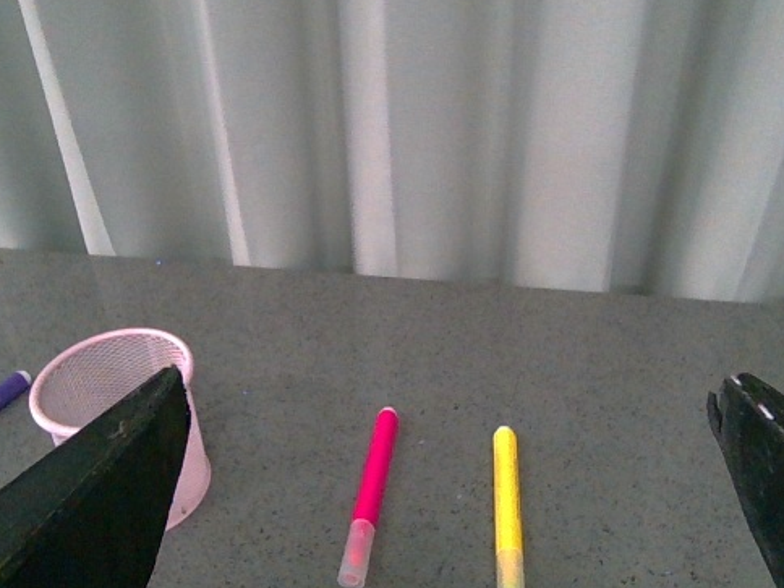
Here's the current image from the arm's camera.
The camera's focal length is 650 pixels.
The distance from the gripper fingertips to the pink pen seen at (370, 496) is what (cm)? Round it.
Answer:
34 cm.
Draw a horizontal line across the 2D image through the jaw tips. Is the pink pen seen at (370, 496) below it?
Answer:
Yes.
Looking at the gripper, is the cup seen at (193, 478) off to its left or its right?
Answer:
Left.
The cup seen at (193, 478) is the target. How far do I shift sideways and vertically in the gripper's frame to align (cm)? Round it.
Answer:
13 cm to the left and 26 cm down.
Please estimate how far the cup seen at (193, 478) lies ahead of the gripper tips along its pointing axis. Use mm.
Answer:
203 mm.
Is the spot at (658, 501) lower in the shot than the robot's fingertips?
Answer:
Yes.
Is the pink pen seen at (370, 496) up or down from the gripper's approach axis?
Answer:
Down.
